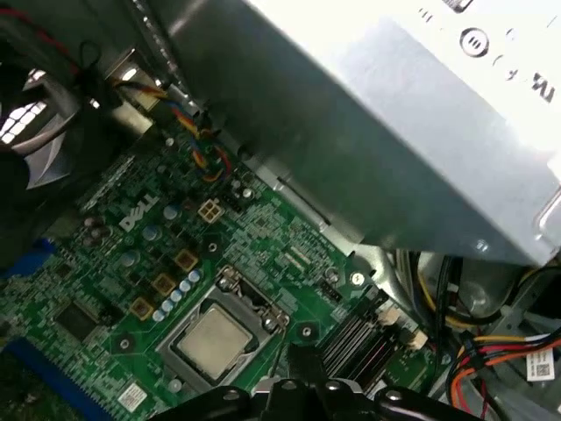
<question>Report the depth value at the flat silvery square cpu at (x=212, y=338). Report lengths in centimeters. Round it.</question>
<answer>It's about 20 centimeters away.</answer>
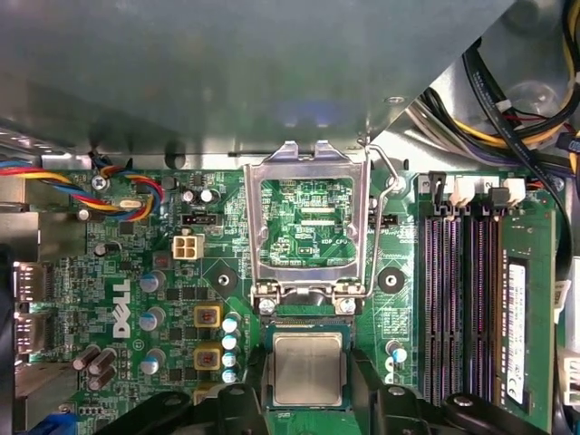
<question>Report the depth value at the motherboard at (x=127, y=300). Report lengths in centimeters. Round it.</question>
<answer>It's about 16 centimeters away.</answer>
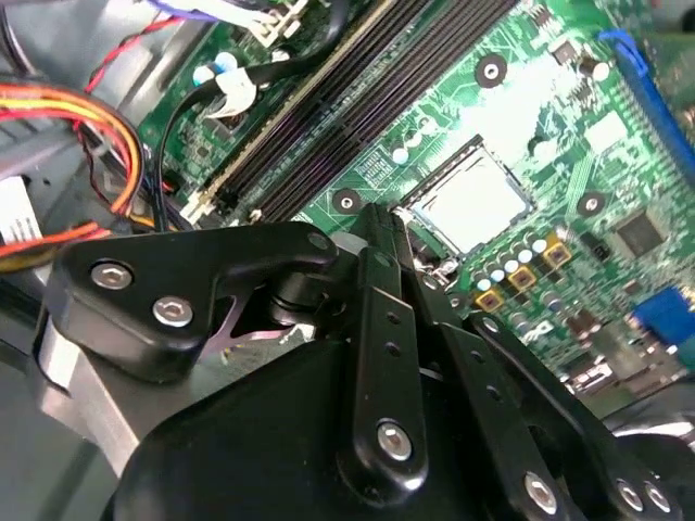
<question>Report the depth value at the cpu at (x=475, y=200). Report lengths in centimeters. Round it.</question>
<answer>It's about 18 centimeters away.</answer>
